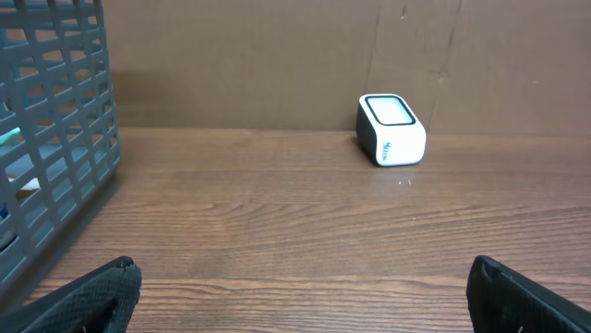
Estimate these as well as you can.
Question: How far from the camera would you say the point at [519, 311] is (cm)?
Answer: About 6.4 centimetres.

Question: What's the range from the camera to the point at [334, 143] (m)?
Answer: That's 0.576 metres.

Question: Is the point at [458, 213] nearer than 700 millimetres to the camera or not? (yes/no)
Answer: Yes.

